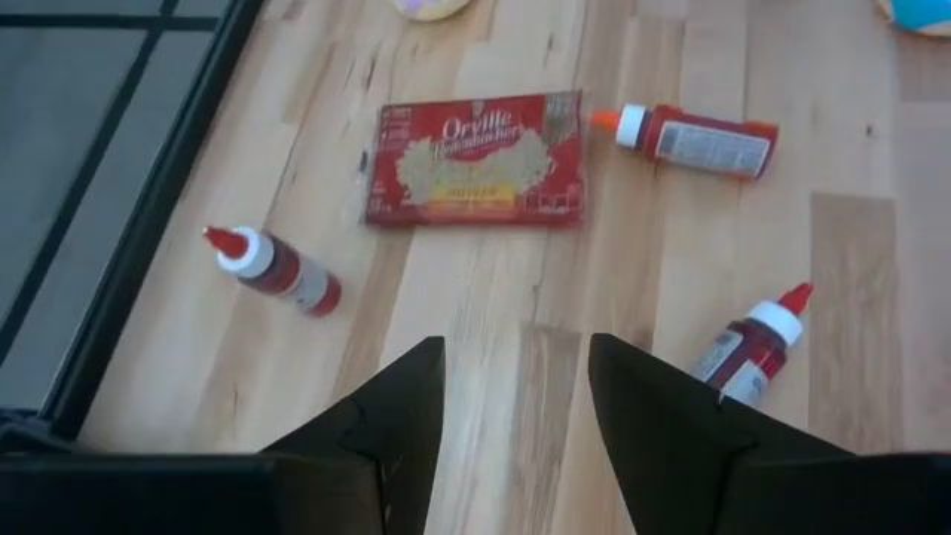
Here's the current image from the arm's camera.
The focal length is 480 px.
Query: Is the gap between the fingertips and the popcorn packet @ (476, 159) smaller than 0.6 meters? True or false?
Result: true
